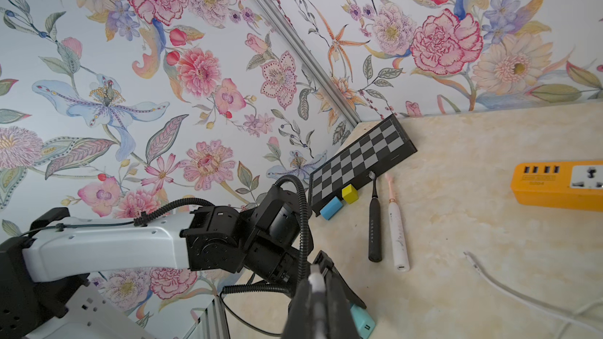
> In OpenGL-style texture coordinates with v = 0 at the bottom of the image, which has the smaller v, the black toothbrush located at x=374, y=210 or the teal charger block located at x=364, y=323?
The teal charger block.
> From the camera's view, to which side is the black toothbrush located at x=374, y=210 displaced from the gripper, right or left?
Right.
